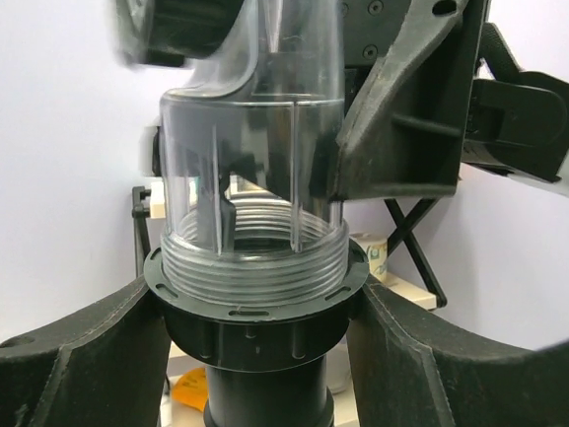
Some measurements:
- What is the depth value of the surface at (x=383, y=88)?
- Approx. 0.110 meters.
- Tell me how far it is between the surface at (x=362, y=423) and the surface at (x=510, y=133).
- Approx. 0.184 meters.
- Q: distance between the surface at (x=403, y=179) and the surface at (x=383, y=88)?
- Approx. 0.035 meters.
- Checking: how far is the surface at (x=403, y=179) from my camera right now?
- Approx. 0.132 meters.
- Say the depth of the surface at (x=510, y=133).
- Approx. 0.220 meters.
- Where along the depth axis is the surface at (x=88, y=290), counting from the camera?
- Approx. 0.676 meters.
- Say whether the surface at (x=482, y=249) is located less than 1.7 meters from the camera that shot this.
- Yes.
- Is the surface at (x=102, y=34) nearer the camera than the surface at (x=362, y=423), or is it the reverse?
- The surface at (x=362, y=423).
